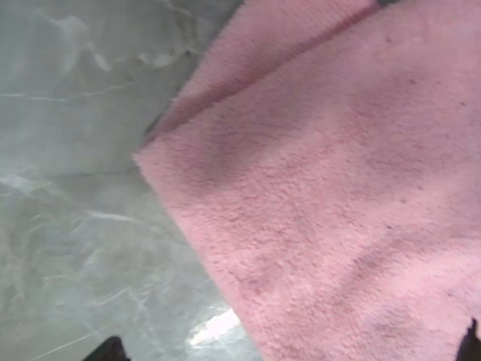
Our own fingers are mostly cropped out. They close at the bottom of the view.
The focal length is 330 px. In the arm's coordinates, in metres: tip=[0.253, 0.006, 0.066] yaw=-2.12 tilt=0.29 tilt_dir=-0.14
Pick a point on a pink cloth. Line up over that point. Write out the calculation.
Pink cloth: at (435, 184)
Going straight down, the gripper lands at: (287, 294)
Error right in the image ≈ 0.053 m
Error up in the image ≈ 0.040 m
Image right, in the arm's axes = (cos(yaw), sin(yaw)) = (cos(-2.12), sin(-2.12)) = (-0.522, -0.853)
Image up, in the arm's axes = (-sin(yaw), cos(yaw)) = (0.853, -0.522)
Move = error right * image right + error up * image up = 0.053 * (-0.522, -0.853) + 0.040 * (0.853, -0.522) = (0.006, -0.066) m
Goal = tip + move = (0.253, 0.006) + (0.006, -0.066) = (0.259, -0.060) m
Distance to move = sqrt(0.006^2 + (-0.066)^2) = 0.066 m
Lined up to begin with (within 0.02 m)? 0.066 >= 0.02, so no
